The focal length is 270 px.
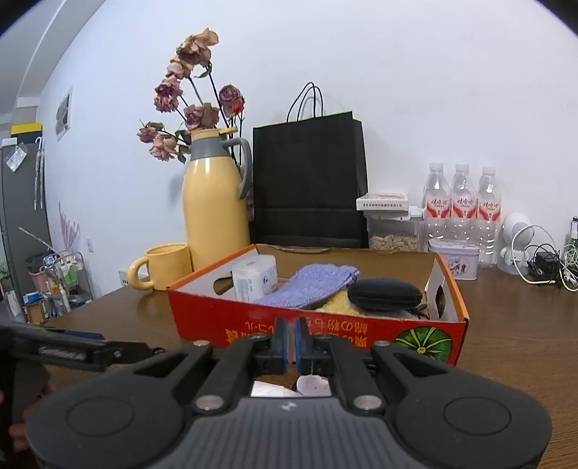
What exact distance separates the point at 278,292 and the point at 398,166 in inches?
17.48

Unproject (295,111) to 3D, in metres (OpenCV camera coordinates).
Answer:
(0.014, -0.394, 0.634)

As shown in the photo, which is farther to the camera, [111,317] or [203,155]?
[203,155]

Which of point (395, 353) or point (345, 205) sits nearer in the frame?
point (395, 353)

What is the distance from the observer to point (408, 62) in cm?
47.1

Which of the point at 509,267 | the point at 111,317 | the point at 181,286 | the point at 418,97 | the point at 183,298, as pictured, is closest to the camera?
the point at 183,298

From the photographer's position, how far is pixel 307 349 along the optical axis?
0.10 meters

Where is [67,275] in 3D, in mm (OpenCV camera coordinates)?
(-1404, 98, 1261)

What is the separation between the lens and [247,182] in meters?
0.52

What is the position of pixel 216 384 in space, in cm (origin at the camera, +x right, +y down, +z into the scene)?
(-1.9, 3.2, 6.2)

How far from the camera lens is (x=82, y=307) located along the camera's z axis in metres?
0.43

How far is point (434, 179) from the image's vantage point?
0.52m

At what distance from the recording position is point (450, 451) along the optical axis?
0.113 ft

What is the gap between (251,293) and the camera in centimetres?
33.1

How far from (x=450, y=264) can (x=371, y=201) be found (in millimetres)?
198

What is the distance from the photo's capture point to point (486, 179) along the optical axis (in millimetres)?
458

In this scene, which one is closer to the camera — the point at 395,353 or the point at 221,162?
the point at 395,353

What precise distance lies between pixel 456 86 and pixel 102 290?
6.557 ft

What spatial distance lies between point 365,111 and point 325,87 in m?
0.12

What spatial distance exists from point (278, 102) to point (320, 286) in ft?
1.91

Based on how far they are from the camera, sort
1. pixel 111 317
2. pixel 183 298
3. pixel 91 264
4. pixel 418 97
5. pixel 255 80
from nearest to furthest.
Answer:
pixel 183 298, pixel 111 317, pixel 418 97, pixel 255 80, pixel 91 264

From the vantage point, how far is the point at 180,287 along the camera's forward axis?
0.33m

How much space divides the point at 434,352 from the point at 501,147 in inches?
21.81
